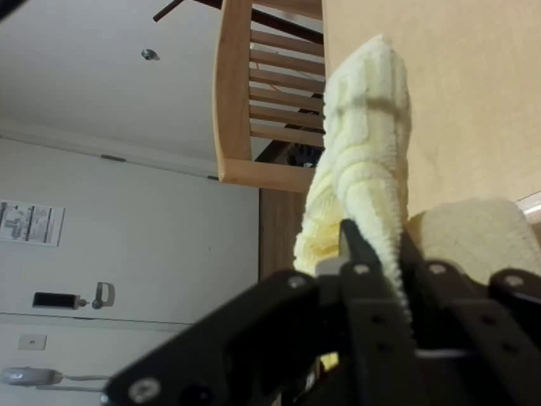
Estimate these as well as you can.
Input: Estimate, in the real 3D scene, the distance from the surface at (130, 136) to the surface at (523, 200). Use a full sentence.
Output: The surface at (130, 136) and the surface at (523, 200) are 2.67 m apart.
Input: How far does the surface at (143, 306) lie from the point of view of this shot? Use a full sentence.
Output: From the lens, the surface at (143, 306) is about 2.46 m away.
Input: What is the direct line distance between the surface at (16, 119) and the surface at (35, 185)? Use a full sentence.
Output: Measured point to point, the surface at (16, 119) and the surface at (35, 185) are 0.39 m apart.
Input: Can you estimate how far the surface at (92, 242) is from the surface at (143, 306)? Use a full sentence.
Output: The vector from the surface at (143, 306) to the surface at (92, 242) has a length of 0.43 m.
Input: Next: the surface at (523, 200) or the surface at (92, 242), which is closer to the camera? Use a full sentence.
Output: From the camera's viewpoint, the closer of the surface at (523, 200) and the surface at (92, 242) is the surface at (523, 200).
Input: Please tell me the depth of the surface at (16, 119) as seen from the camera. Use a full sentence.
Output: The surface at (16, 119) appears at a camera distance of 2.60 m.
Input: I'd like the distance from the camera to the surface at (130, 136). Use a full sentence.
Output: By my estimate, the surface at (130, 136) is 2.78 m from the camera.
